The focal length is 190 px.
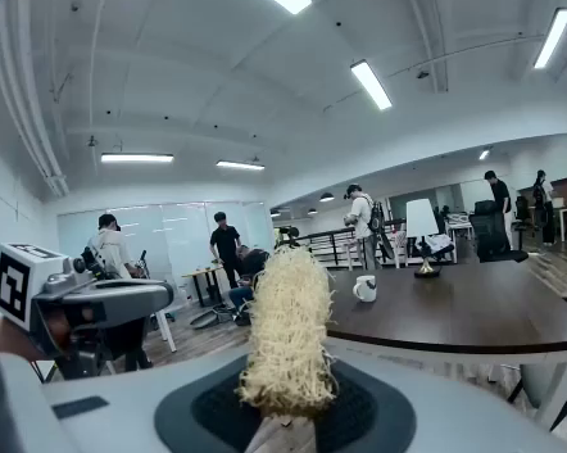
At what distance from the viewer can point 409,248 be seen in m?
3.845

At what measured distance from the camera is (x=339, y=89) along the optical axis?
3.354 meters

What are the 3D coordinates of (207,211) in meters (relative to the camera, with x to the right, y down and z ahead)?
(-1.958, -0.419, 4.842)

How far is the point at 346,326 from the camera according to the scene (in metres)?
0.546

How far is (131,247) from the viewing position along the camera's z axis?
343.7cm

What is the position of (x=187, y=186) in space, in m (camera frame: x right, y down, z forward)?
(-2.364, -1.020, 4.576)

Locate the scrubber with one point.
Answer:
[289,335]

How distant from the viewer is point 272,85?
323.5cm

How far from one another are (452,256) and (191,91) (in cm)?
562.5

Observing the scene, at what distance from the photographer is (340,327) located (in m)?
0.550

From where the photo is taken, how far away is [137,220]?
365.3cm

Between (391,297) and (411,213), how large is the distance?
44.6 cm

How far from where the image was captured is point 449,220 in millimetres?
3095

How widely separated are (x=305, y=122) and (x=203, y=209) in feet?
10.944

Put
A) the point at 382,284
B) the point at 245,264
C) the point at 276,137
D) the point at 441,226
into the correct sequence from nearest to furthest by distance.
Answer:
the point at 382,284
the point at 245,264
the point at 441,226
the point at 276,137

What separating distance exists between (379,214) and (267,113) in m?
3.219

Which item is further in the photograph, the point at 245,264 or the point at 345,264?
the point at 345,264

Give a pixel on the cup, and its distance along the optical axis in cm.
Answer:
(367,291), 69.0 cm
